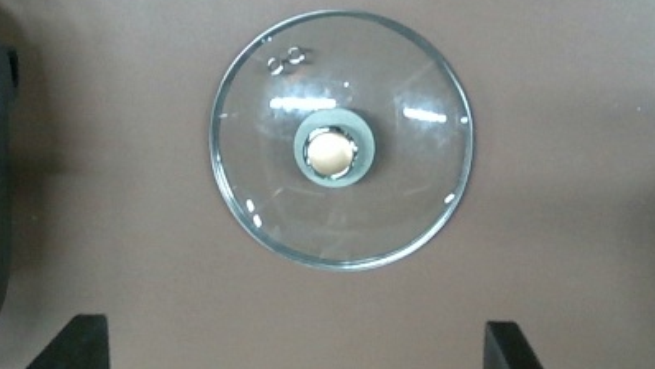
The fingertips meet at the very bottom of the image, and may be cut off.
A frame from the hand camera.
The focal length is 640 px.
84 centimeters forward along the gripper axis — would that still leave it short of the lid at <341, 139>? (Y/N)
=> N
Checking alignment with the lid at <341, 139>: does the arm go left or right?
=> Right, as far as I can tell.
